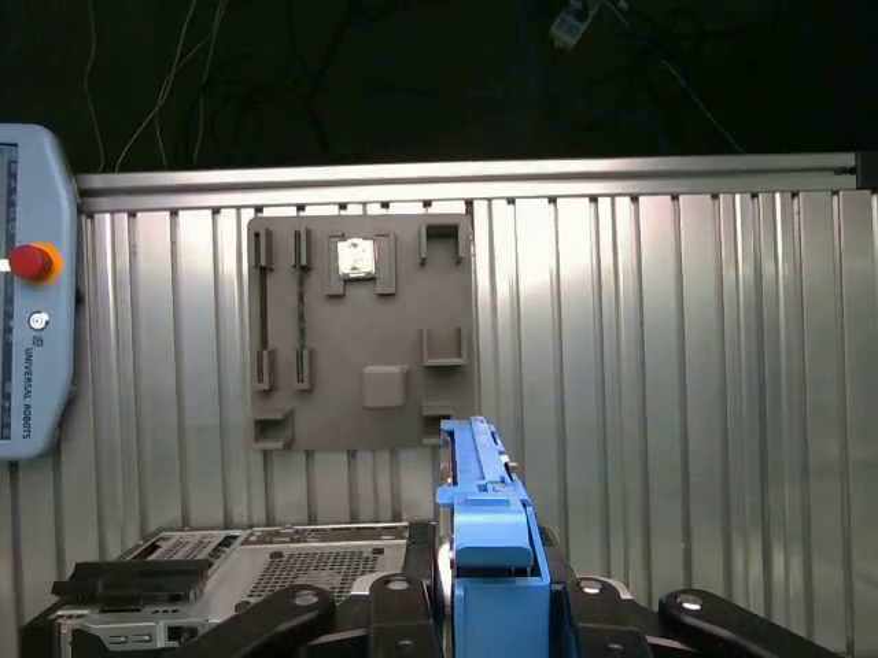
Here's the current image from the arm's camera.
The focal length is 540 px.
is the grey fixture plate @ (360,329) thinner than 20in across
(Y/N)
Y

What's the range from the camera to the grey fixture plate @ (360,329)? Give it in inches.
19.9

Which is the more faraway one, the disk @ (480,528) or the teach pendant @ (28,288)?
teach pendant

